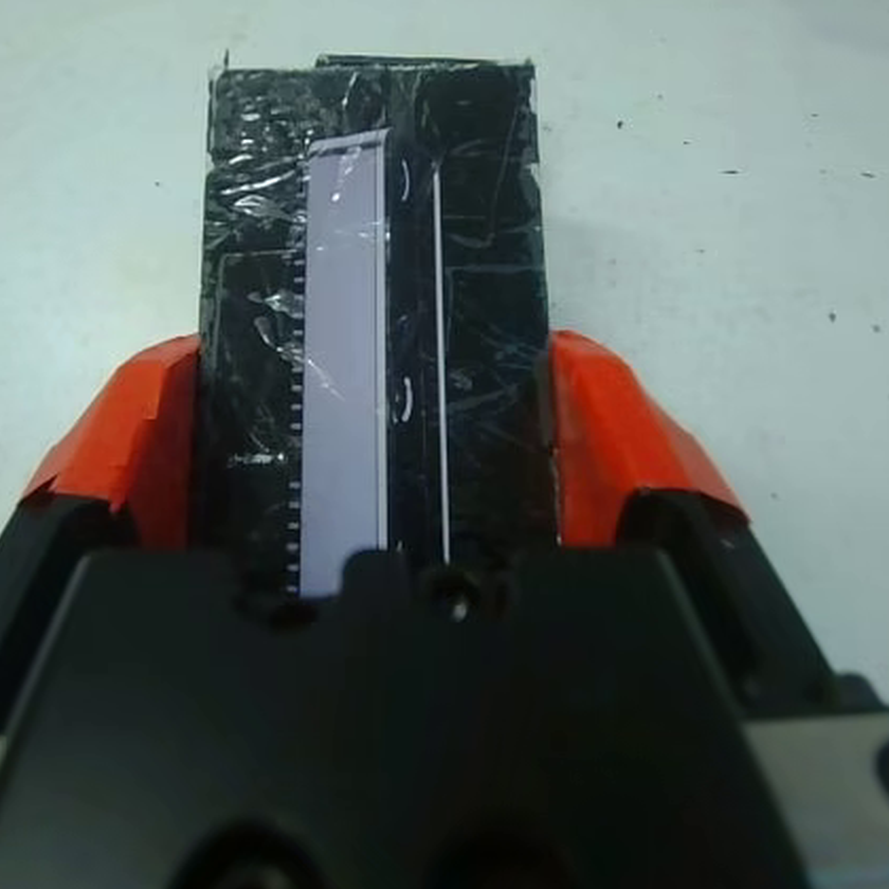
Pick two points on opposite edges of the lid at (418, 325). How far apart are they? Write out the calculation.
Actual span ≈ 6.0 cm
Edges: (202, 325), (547, 325)
Span in pixels = 547 − 202 = 345 px
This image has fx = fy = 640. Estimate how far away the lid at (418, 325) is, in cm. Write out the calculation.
Distance = focal length × actual span ÷ span in pixels = 640 × 6.0 ÷ 345 = 11.1 cm
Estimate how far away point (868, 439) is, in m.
0.128
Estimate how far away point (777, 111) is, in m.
0.172
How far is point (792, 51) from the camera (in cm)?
18.4
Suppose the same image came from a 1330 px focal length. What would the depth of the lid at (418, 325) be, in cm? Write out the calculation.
Distance = focal length × actual span ÷ span in pixels = 1330 × 6.0 ÷ 345 = 23.1 cm
